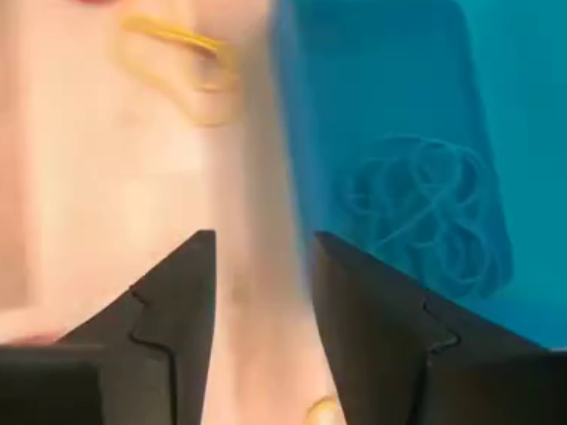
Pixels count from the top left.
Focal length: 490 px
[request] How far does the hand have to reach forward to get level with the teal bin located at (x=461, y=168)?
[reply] 0.140 m
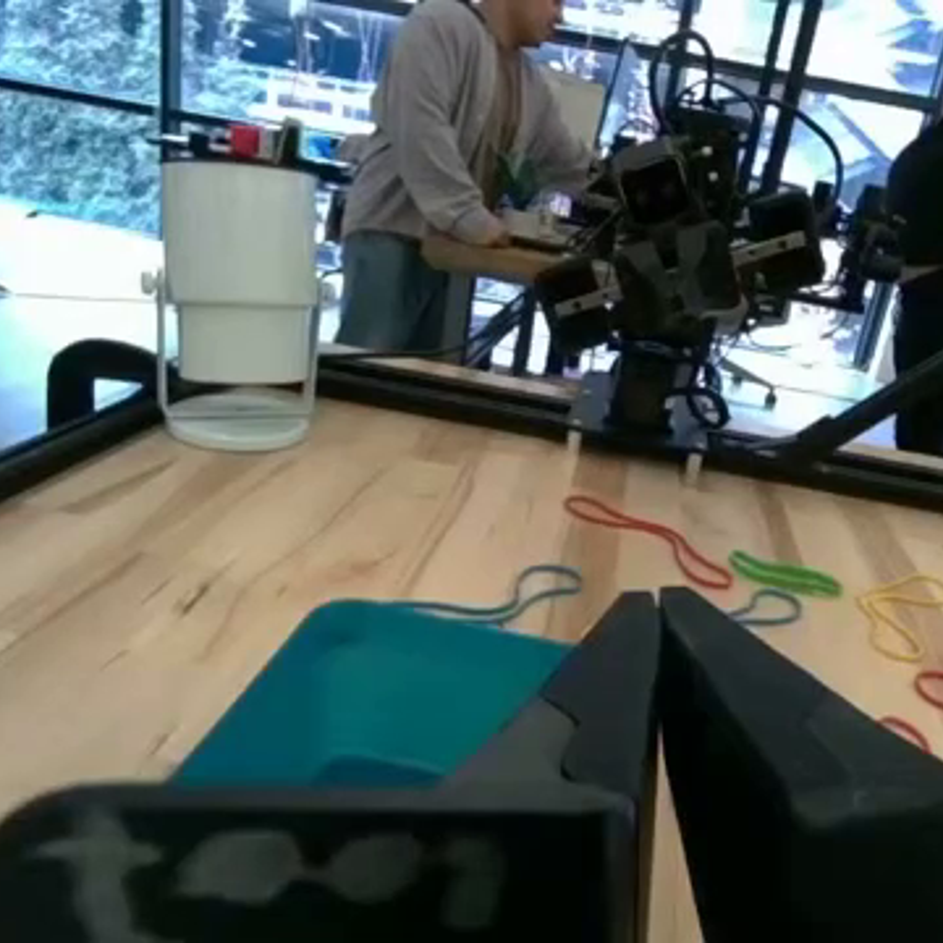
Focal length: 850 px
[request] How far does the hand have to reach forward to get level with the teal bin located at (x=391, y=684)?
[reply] 0.195 m
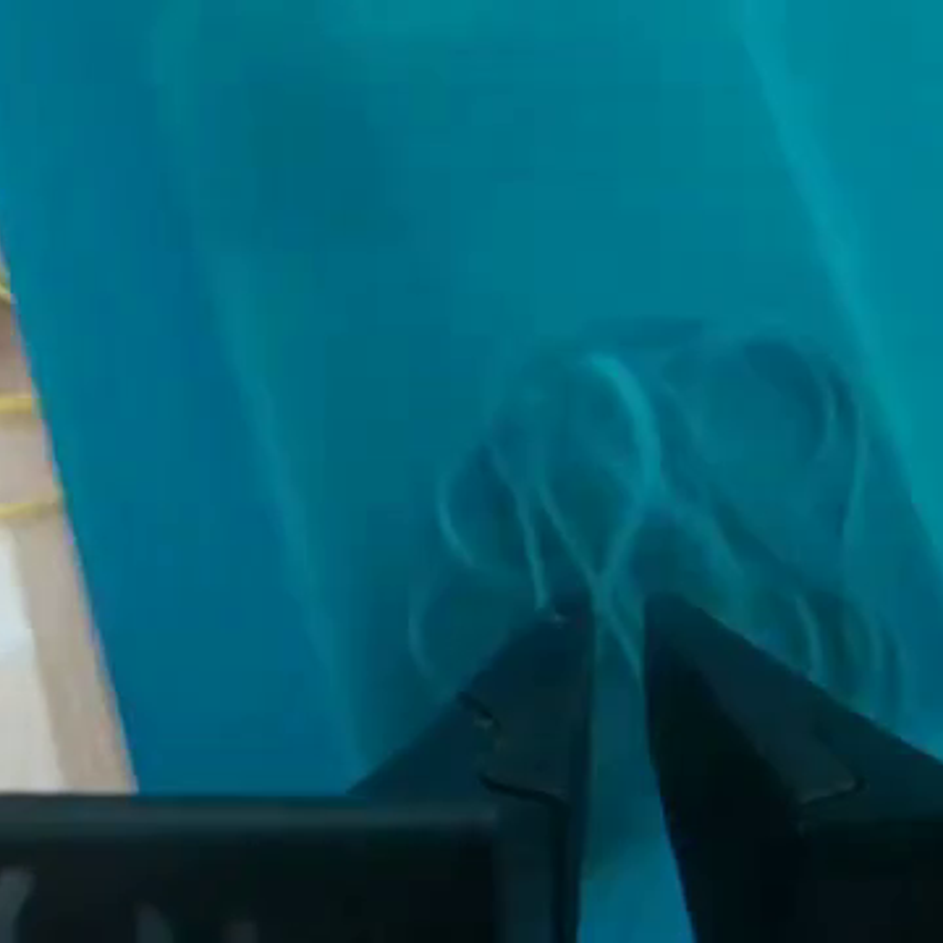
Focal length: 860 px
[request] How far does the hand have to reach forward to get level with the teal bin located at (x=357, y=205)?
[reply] 0.072 m
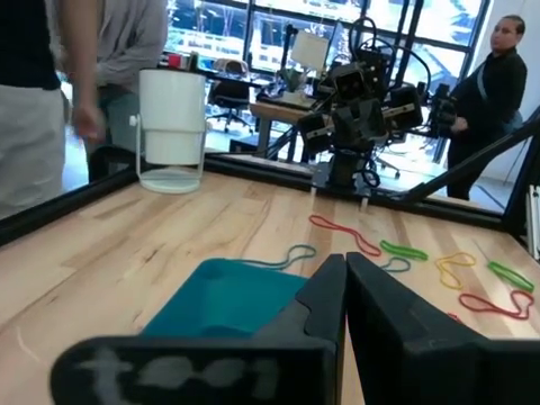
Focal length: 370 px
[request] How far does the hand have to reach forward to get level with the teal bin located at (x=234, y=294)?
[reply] 0.196 m
